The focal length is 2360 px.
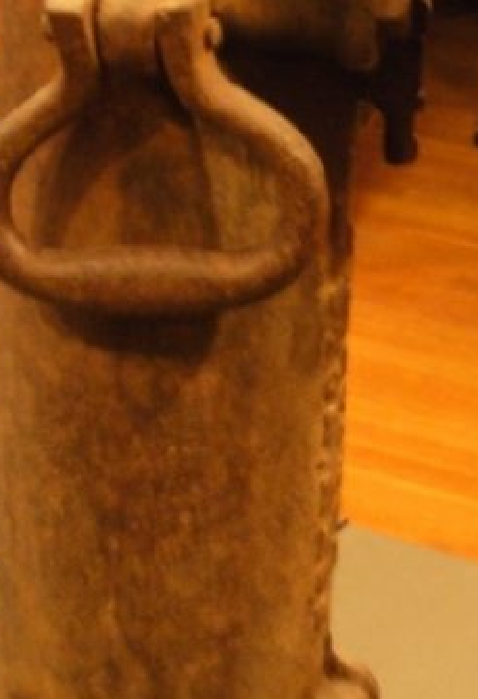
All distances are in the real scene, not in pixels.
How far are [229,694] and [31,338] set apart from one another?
261 millimetres

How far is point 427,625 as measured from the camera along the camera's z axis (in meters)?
2.29

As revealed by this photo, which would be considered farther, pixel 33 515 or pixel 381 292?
pixel 381 292

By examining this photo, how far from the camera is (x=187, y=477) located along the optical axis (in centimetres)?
147

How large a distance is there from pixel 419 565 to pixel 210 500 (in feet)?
3.19

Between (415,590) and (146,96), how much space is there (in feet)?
3.57

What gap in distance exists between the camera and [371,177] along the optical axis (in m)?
4.25

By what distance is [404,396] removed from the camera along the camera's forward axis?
3.23 meters

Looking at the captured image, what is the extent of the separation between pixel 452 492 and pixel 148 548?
1463 millimetres

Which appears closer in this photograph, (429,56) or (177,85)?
(177,85)

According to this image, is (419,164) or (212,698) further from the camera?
(419,164)

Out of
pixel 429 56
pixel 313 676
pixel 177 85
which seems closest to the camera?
pixel 177 85

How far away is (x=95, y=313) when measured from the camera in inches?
55.9

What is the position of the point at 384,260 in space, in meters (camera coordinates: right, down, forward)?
(0.24, -0.14, 3.79)

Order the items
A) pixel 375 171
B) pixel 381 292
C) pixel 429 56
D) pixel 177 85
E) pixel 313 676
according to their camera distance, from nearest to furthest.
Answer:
1. pixel 177 85
2. pixel 313 676
3. pixel 381 292
4. pixel 375 171
5. pixel 429 56

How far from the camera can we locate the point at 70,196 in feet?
4.65

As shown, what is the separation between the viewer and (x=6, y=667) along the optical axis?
1.59 m

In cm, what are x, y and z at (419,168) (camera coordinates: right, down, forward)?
(33, -33, 431)

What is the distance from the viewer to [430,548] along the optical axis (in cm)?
261

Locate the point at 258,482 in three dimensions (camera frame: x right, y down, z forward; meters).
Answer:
(0.01, 0.08, 1.49)

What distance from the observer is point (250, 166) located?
54.1 inches

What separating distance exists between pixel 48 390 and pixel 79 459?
47 mm

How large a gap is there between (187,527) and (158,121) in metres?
0.26
